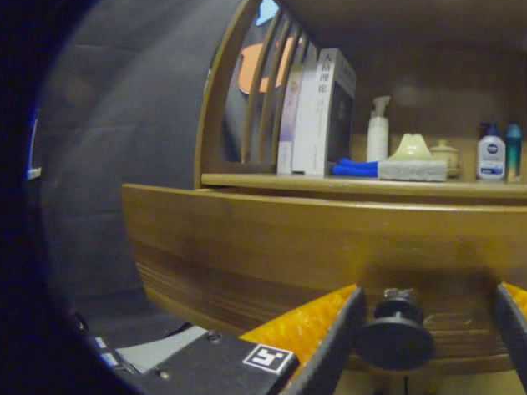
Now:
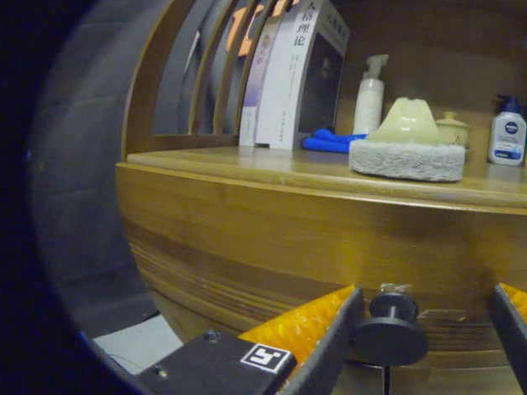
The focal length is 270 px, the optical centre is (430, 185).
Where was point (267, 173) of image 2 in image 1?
[332, 183]
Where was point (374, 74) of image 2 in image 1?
[380, 113]
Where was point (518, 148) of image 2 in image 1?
[499, 164]
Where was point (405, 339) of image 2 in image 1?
moved
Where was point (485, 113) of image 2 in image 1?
[471, 139]
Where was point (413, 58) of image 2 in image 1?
[410, 97]
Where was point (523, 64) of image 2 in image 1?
[499, 95]
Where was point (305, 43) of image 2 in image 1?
[327, 90]
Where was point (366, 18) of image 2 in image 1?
[368, 64]
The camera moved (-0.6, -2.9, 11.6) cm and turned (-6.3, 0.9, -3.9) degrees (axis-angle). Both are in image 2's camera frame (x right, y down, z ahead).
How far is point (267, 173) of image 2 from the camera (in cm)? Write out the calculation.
Match in image 1: (332, 183)
Lens distortion: too large to triangulate
Estimated depth ≈ 13.4 cm
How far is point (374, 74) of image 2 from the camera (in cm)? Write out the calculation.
Match in image 1: (380, 113)
Lens distortion: too large to triangulate
Estimated depth ≈ 43.0 cm
